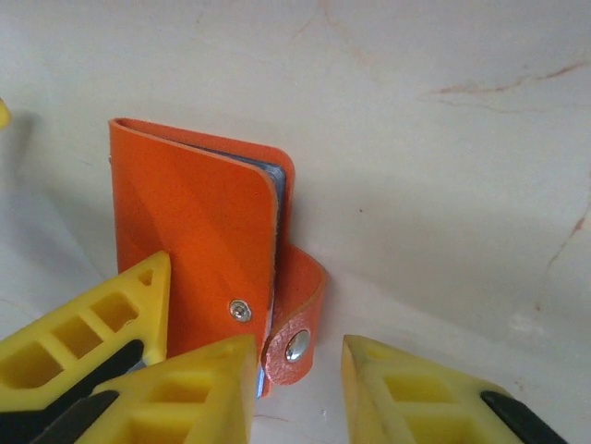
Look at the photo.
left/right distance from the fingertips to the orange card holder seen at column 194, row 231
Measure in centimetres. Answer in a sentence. I need to move sideways to line up with the orange card holder seen at column 194, row 231, and the move is 3.3 cm left.
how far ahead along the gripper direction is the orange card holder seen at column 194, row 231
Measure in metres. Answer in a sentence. Moving straight along its axis, the tool tip reaches the level of the orange card holder seen at column 194, row 231 after 0.032 m.
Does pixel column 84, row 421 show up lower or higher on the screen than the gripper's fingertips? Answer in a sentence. Pixel column 84, row 421 is lower in the photo.
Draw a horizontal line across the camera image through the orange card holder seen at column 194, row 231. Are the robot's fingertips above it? No.
